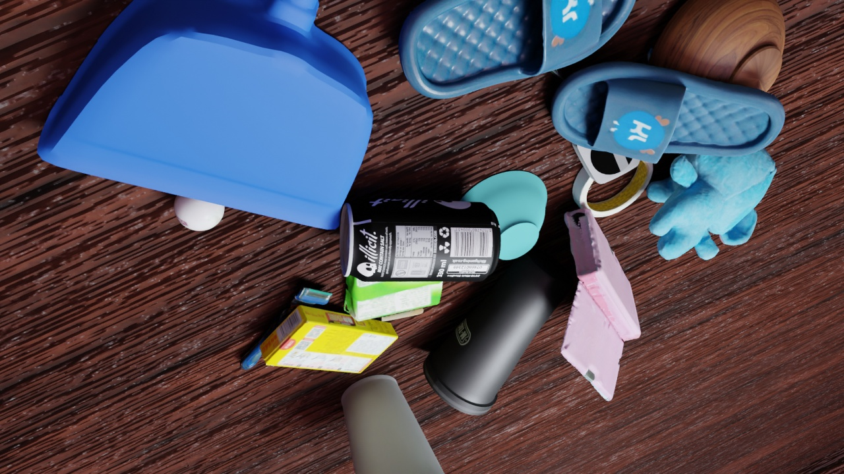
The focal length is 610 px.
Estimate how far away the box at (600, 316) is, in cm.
73.8
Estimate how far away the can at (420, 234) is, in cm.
59.1
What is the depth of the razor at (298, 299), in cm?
66.6
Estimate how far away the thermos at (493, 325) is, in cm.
76.0
